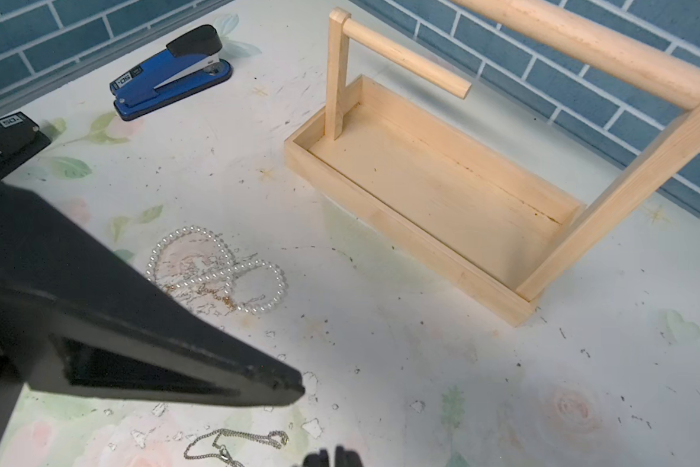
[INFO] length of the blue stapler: 14.4cm.
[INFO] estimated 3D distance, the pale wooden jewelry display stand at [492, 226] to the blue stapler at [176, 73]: 42.7cm.
